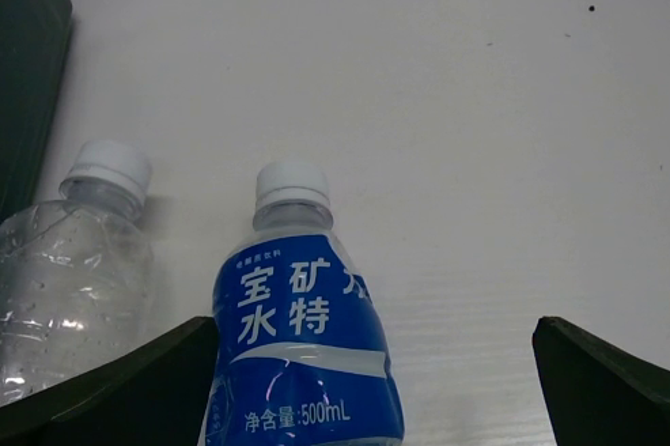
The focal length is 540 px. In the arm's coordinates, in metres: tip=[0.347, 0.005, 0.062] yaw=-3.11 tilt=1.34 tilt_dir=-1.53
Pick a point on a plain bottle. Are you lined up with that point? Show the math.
Plain bottle: at (50, 305)
Spot straight below the gripper: (377, 358)
Gap right in the picture ~ -0.111 m
Gap up in the picture ~ 0.020 m
Picture right, in the arm's axes = (cos(yaw), sin(yaw)) = (cos(-3.11), sin(-3.11)) = (-1.000, -0.032)
Picture up, in the arm's axes = (-sin(yaw), cos(yaw)) = (0.032, -1.000)
Move = gap right * picture right + gap up * picture up = -0.111 * (-1.000, -0.032) + 0.020 * (0.032, -1.000) = (0.112, -0.016) m
Goal = tip + move = (0.347, 0.005) + (0.112, -0.016) = (0.459, -0.011) m
Distance to move = sqrt(0.112**2 + (-0.016)**2) = 0.113 m
Lined up (within 0.02 m)? 0.113 >= 0.02, so no
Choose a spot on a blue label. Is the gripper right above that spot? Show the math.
Blue label: at (303, 380)
Spot straight below the gripper: (377, 358)
Gap right in the picture ~ -0.021 m
Gap up in the picture ~ -0.009 m
Picture right, in the arm's axes = (cos(yaw), sin(yaw)) = (cos(-3.11), sin(-3.11)) = (-1.000, -0.032)
Picture up, in the arm's axes = (-sin(yaw), cos(yaw)) = (0.032, -1.000)
Move = gap right * picture right + gap up * picture up = -0.021 * (-1.000, -0.032) + (-0.009) * (0.032, -1.000) = (0.021, 0.010) m
Goal = tip + move = (0.347, 0.005) + (0.021, 0.010) = (0.368, 0.015) m
Distance to move = sqrt(0.021**2 + 0.010**2) = 0.023 m
Lined up (within 0.02 m)? 0.023 >= 0.02, so no
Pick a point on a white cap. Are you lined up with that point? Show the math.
White cap: at (286, 180)
Spot straight below the gripper: (377, 358)
Gap right in the picture ~ -0.036 m
Gap up in the picture ~ 0.074 m
Picture right, in the arm's axes = (cos(yaw), sin(yaw)) = (cos(-3.11), sin(-3.11)) = (-1.000, -0.032)
Picture up, in the arm's axes = (-sin(yaw), cos(yaw)) = (0.032, -1.000)
Move = gap right * picture right + gap up * picture up = -0.036 * (-1.000, -0.032) + 0.074 * (0.032, -1.000) = (0.038, -0.073) m
Goal = tip + move = (0.347, 0.005) + (0.038, -0.073) = (0.385, -0.068) m
Distance to move = sqrt(0.038**2 + (-0.073)**2) = 0.082 m
Lined up (within 0.02 m)? 0.082 >= 0.02, so no
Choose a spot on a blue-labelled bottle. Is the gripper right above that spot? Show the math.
Blue-labelled bottle: at (303, 423)
Spot straight below the gripper: (377, 358)
Gap right in the picture ~ -0.021 m
Gap up in the picture ~ -0.021 m
Picture right, in the arm's axes = (cos(yaw), sin(yaw)) = (cos(-3.11), sin(-3.11)) = (-1.000, -0.032)
Picture up, in the arm's axes = (-sin(yaw), cos(yaw)) = (0.032, -1.000)
Move = gap right * picture right + gap up * picture up = -0.021 * (-1.000, -0.032) + (-0.021) * (0.032, -1.000) = (0.020, 0.022) m
Goal = tip + move = (0.347, 0.005) + (0.020, 0.022) = (0.367, 0.027) m
Distance to move = sqrt(0.020**2 + 0.022**2) = 0.030 m
Lined up (within 0.02 m)? 0.030 >= 0.02, so no
